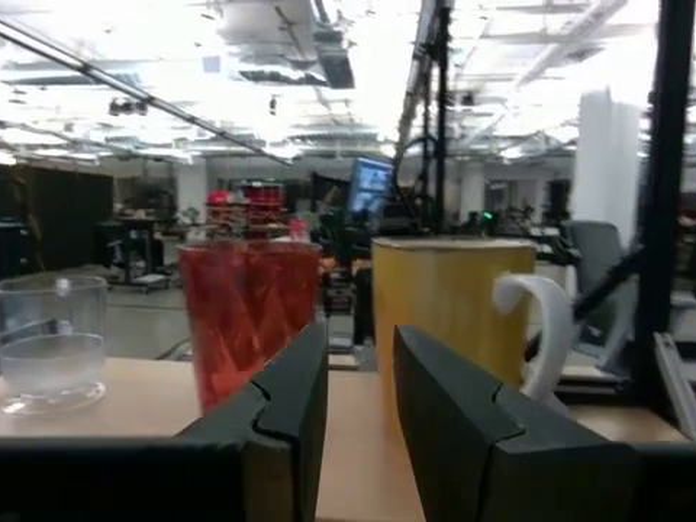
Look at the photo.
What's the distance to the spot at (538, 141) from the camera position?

approx. 476.7 centimeters

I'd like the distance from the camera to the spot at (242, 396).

approx. 6.9 centimeters

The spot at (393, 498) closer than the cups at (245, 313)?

yes

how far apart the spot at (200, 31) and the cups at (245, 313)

approx. 469.9 centimeters

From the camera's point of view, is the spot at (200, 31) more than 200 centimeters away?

yes

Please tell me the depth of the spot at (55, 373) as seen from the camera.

approx. 30.9 centimeters

